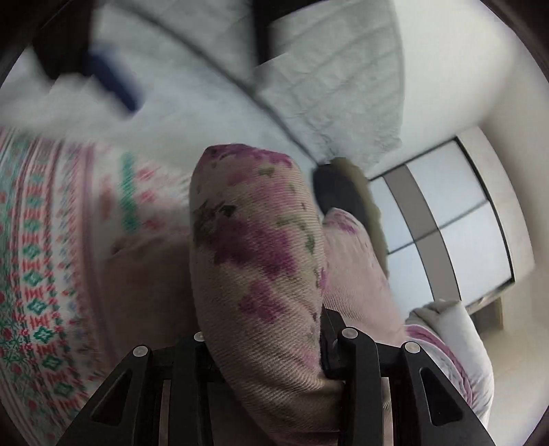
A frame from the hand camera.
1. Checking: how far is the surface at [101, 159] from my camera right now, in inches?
4.6 inches.
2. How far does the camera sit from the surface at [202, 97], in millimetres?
302 millimetres.
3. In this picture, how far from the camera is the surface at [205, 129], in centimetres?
27.5 centimetres.
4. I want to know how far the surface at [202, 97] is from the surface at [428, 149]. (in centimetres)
233.1 centimetres.
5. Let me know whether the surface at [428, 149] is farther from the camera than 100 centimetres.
Yes.
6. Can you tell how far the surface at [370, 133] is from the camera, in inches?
37.1 inches.
